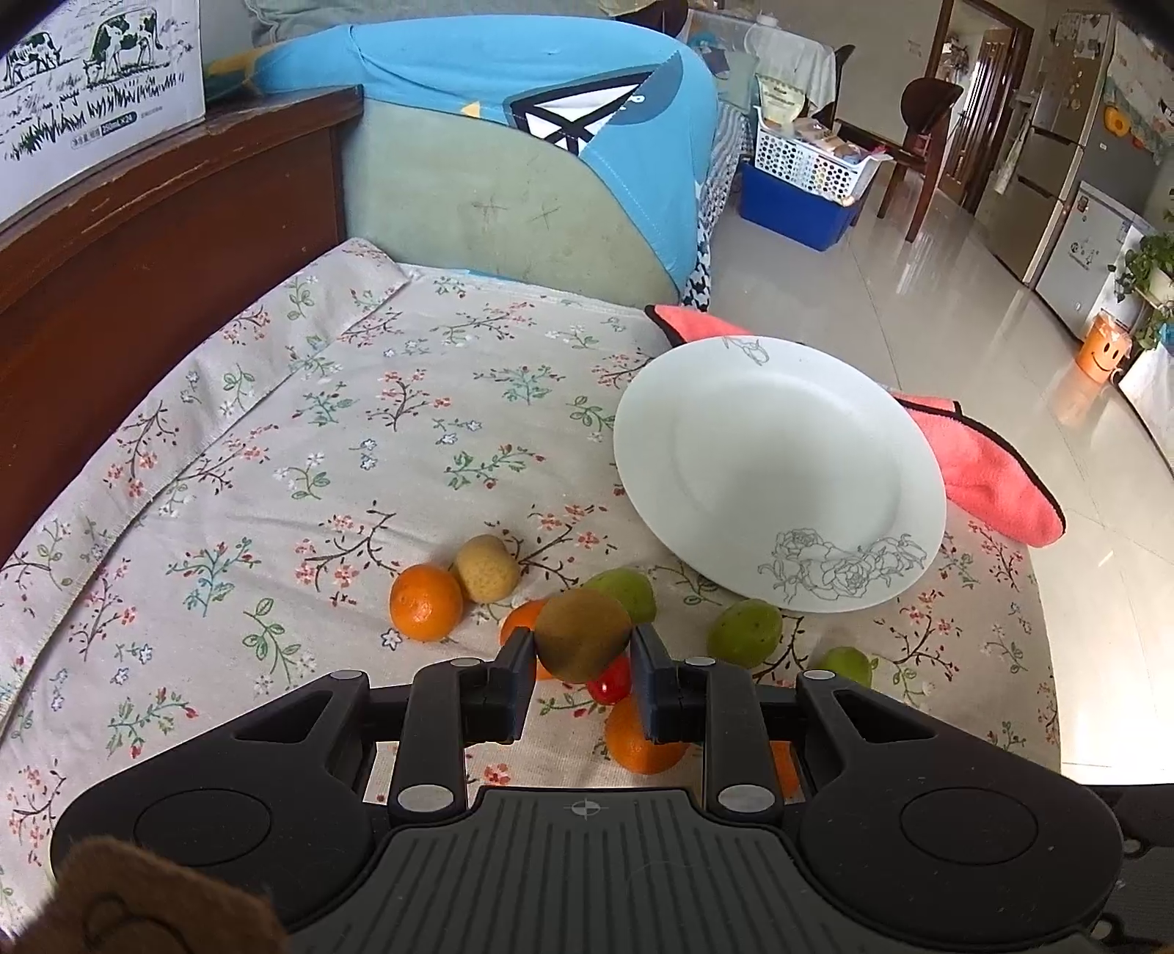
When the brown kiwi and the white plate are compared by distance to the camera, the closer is the brown kiwi.
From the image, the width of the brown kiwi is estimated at 1.0 inches.
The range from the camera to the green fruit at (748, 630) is 8.5 inches.
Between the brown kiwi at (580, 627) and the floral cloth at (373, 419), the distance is 8.8 inches.
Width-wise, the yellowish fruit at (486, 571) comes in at 0.9 inches.
